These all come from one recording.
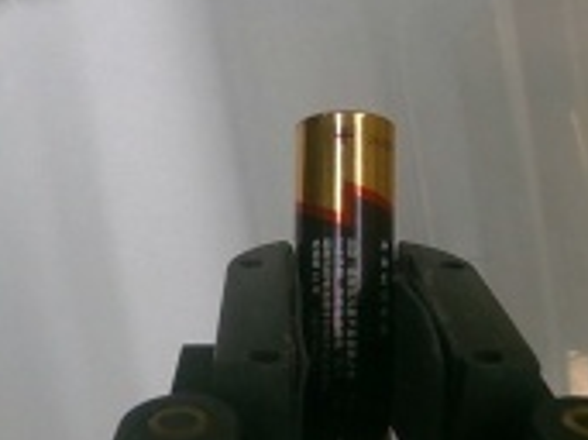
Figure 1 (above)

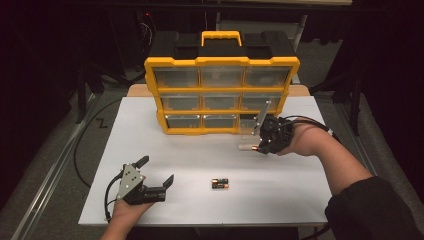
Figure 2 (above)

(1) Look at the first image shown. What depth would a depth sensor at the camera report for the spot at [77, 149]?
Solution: about 0.212 m
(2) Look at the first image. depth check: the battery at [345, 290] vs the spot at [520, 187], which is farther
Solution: the spot at [520, 187]
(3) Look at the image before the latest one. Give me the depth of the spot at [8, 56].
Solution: about 0.209 m
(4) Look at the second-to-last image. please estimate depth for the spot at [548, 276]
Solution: about 0.228 m
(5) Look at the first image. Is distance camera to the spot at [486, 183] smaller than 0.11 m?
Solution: no
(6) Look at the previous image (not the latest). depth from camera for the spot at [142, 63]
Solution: about 0.214 m
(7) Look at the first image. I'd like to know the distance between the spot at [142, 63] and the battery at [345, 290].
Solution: about 0.142 m
